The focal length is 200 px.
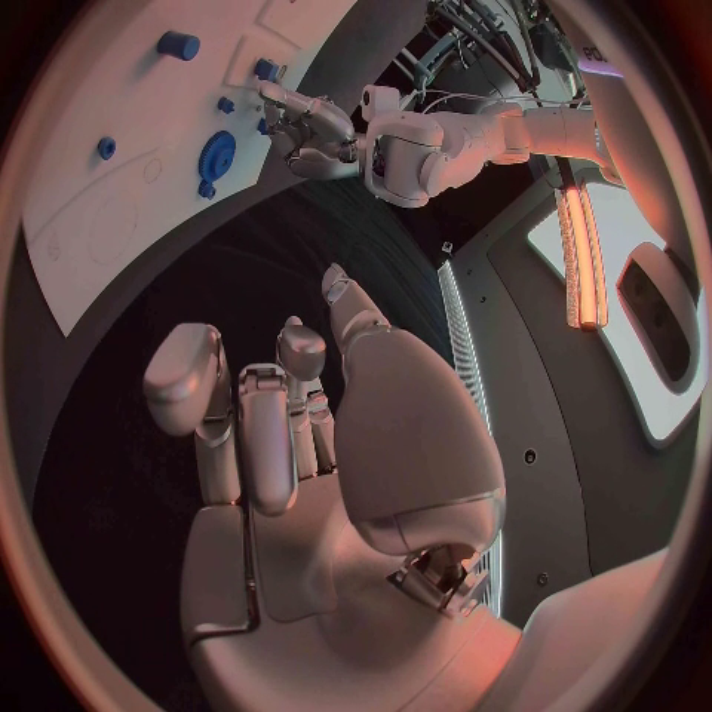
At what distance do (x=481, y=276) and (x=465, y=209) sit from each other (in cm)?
83.4

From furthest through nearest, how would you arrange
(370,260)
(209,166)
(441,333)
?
(441,333)
(370,260)
(209,166)

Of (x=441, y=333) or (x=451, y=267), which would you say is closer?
(x=441, y=333)

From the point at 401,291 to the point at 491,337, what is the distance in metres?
0.95

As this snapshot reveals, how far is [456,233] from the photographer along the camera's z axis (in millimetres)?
2397

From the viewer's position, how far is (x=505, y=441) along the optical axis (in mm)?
1165

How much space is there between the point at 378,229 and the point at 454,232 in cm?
142.4

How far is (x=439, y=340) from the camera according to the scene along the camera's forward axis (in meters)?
1.81

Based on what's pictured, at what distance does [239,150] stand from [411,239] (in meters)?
2.59

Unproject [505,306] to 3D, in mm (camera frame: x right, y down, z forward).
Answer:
(1491, -389, 1569)

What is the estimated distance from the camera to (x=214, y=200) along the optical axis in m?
0.24

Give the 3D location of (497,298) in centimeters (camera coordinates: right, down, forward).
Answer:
(148.9, -46.8, 167.2)

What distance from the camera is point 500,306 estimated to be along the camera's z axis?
63.56 inches

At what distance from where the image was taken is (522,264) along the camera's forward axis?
4.917 ft

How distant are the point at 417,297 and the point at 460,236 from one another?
146.7cm

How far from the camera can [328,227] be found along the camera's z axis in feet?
3.76

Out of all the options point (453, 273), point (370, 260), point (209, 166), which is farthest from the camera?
point (453, 273)

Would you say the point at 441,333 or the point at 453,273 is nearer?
the point at 441,333

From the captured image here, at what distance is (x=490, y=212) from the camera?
6.702ft

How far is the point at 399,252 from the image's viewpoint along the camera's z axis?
188.1 centimetres

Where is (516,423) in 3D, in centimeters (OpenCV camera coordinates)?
(122.0, 39.2, 113.6)

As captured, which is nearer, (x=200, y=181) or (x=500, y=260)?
(x=200, y=181)

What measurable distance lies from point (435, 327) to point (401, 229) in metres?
1.13
